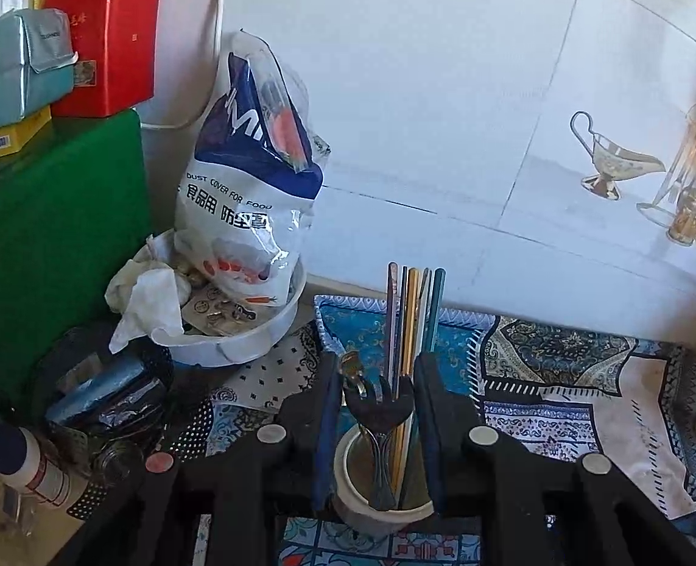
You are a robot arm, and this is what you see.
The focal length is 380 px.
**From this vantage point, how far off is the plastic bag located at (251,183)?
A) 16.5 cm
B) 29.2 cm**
B) 29.2 cm

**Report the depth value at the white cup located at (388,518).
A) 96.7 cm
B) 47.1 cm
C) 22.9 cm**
C) 22.9 cm

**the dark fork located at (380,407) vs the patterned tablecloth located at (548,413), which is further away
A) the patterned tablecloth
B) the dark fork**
A) the patterned tablecloth

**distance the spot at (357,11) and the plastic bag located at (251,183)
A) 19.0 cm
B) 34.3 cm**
A) 19.0 cm

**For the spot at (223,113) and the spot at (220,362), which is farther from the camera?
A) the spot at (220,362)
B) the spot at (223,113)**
A) the spot at (220,362)

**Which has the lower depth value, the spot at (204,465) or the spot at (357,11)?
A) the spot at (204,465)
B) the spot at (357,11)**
A) the spot at (204,465)

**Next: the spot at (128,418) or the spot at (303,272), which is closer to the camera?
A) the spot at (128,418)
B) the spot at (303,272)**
A) the spot at (128,418)

